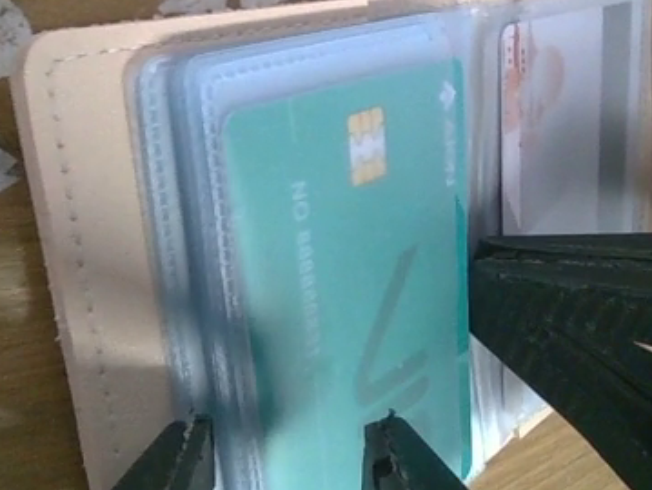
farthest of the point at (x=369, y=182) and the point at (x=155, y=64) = point at (x=369, y=182)
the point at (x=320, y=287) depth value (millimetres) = 107
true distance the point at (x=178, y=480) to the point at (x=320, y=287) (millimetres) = 37
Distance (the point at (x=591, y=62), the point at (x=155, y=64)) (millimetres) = 111
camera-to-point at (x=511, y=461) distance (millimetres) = 181
